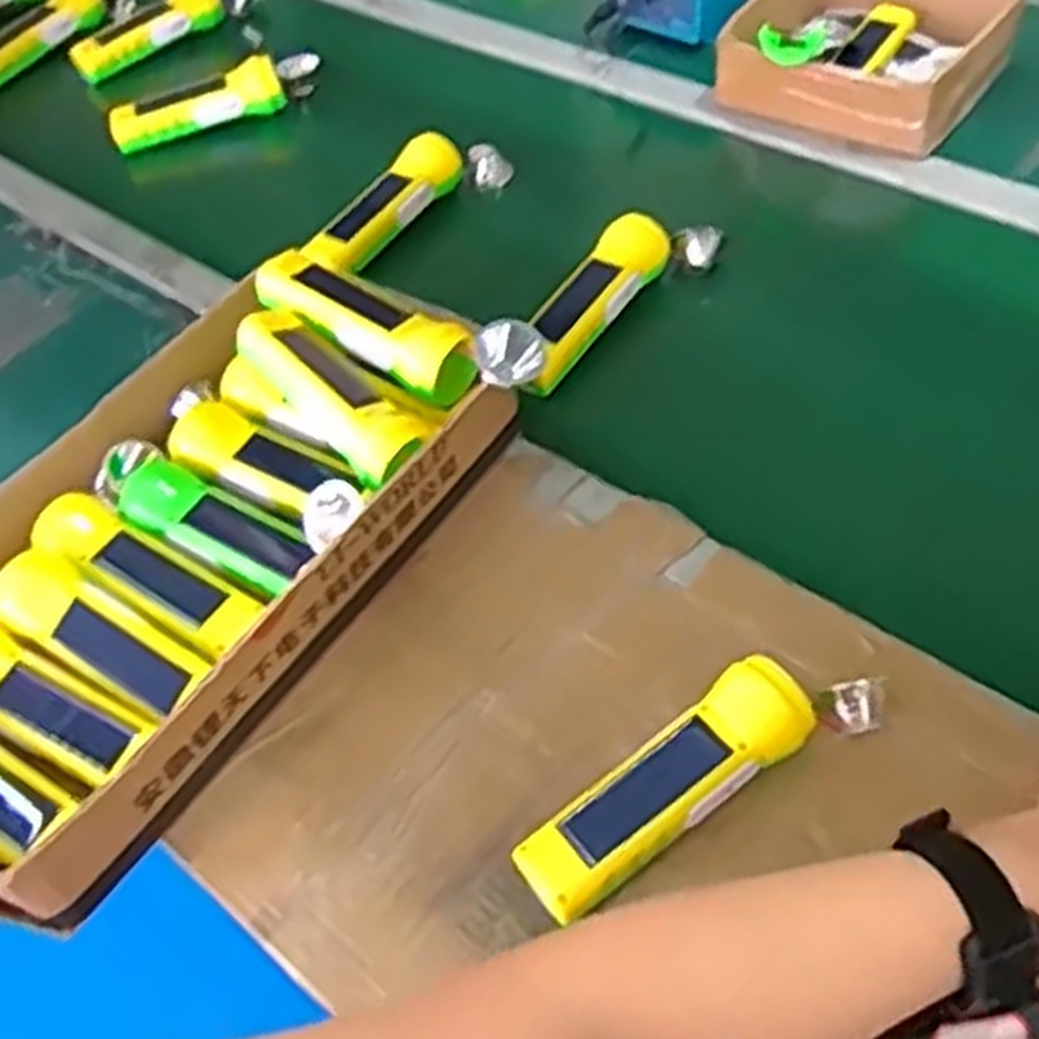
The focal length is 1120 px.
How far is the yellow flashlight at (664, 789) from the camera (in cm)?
57.0
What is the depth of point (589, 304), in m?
0.798
